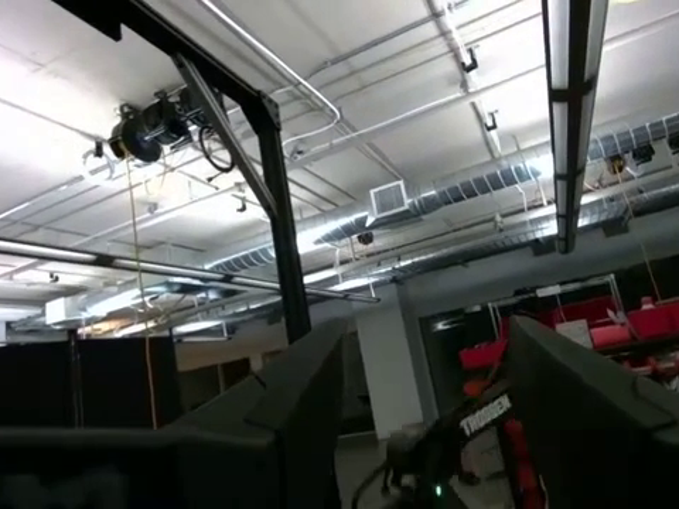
**What's the depth to the surface at (529, 40)?**
approx. 9.1 ft

**how far away is the surface at (583, 139) from the camera in this shot**
approx. 7.7 ft

**Estimate how far from the lens the surface at (316, 297) is.**
approx. 18.9 ft

**What's the distance from my viewpoint to the surface at (644, 130)?**
approx. 11.5 ft

**Report the depth value at the surface at (239, 345).**
approx. 17.7 ft

